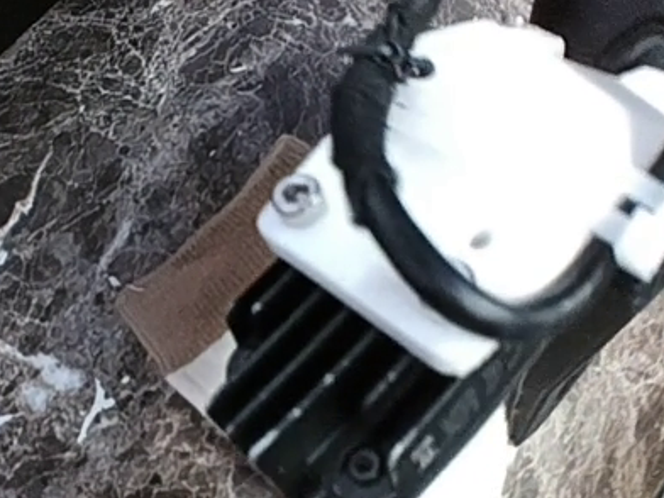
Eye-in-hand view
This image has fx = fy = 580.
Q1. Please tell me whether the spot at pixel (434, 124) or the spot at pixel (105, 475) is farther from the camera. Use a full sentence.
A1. Of the spot at pixel (434, 124) and the spot at pixel (105, 475), the one with the larger depth is the spot at pixel (105, 475).

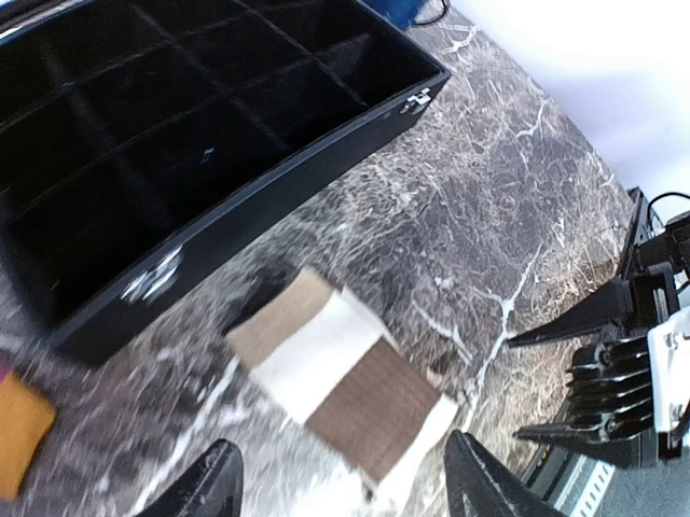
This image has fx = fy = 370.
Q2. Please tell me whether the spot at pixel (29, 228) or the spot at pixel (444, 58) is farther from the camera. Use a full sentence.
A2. Of the spot at pixel (29, 228) and the spot at pixel (444, 58), the one with the larger depth is the spot at pixel (444, 58).

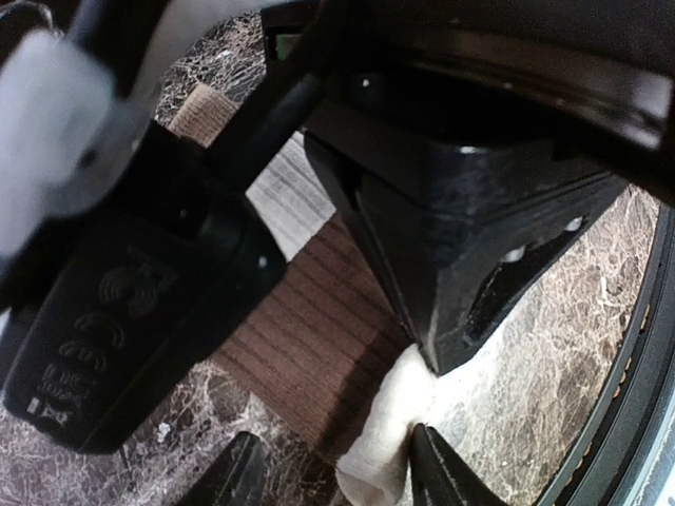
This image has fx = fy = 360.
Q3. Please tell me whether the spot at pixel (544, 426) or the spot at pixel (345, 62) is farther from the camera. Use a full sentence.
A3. Of the spot at pixel (544, 426) and the spot at pixel (345, 62), the one with the larger depth is the spot at pixel (544, 426).

